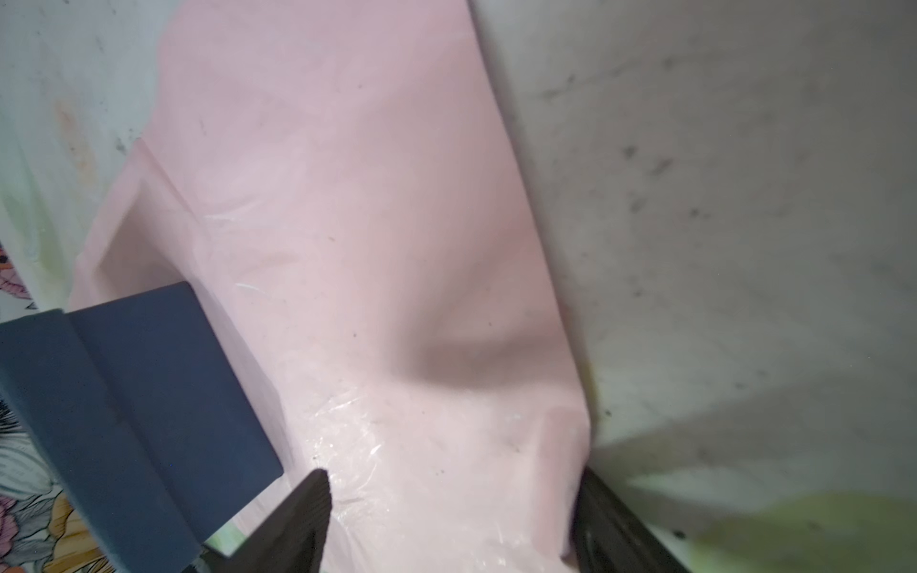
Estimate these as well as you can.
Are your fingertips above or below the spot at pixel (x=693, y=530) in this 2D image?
above
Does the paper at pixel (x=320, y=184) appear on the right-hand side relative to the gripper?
no
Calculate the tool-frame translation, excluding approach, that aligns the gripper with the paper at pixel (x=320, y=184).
left 0.041 m, up 0.073 m
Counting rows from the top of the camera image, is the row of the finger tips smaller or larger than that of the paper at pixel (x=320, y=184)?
larger
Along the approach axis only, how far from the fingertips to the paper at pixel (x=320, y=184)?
0.048 m
